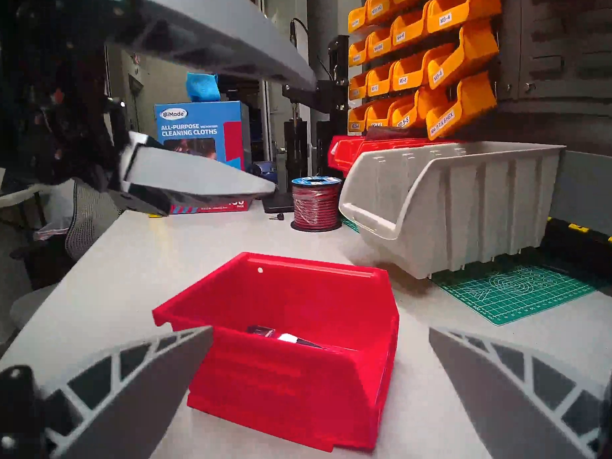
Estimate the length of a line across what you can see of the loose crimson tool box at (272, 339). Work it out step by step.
Physical span ~ 13.0 cm
Edge pixels: (261, 432), (283, 257)
Apparent span = sqrt((283 - 261)**2 + (432 - 257)**2) = 176 px
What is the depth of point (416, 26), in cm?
48.3
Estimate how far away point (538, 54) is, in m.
0.37
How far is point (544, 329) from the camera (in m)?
0.28
